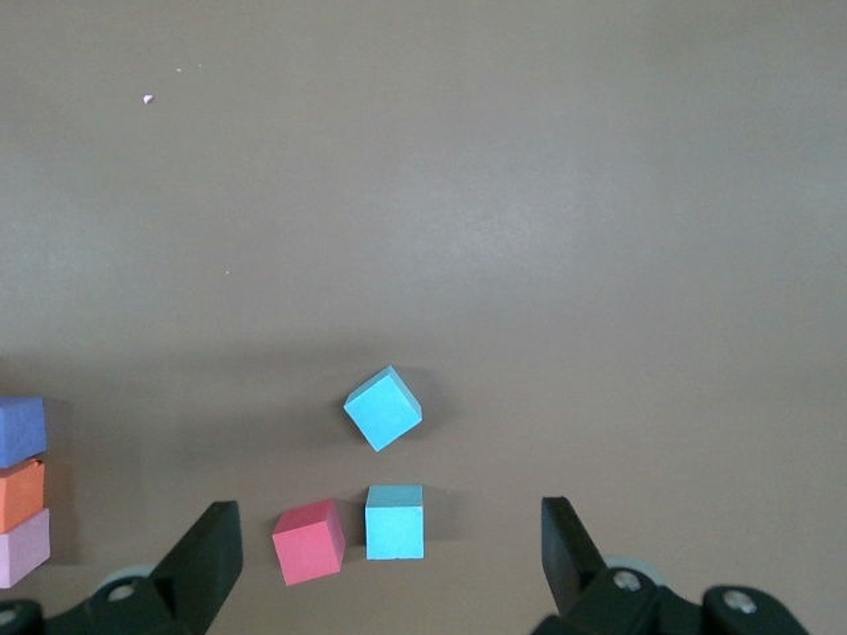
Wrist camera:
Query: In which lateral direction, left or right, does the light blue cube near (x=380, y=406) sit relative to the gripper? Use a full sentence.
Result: Measured against the claw, the light blue cube near (x=380, y=406) lies left.
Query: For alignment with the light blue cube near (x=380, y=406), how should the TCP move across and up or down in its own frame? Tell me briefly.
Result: You'd move 0.034 meters to the left and 0.073 meters down.
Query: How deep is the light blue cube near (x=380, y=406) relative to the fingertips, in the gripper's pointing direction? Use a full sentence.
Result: Projected onto the approach axis, the distance from the fingertips to the light blue cube near (x=380, y=406) comes to 0.363 meters.
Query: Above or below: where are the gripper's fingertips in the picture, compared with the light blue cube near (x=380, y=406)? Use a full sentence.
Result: In the picture, the gripper's fingertips are below the light blue cube near (x=380, y=406).
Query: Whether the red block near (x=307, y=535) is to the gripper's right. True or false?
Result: false
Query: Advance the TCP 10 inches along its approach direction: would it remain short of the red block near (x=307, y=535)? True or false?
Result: true
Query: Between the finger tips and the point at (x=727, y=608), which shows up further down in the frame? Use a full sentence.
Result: In the frame, the point at (x=727, y=608) appears further down.
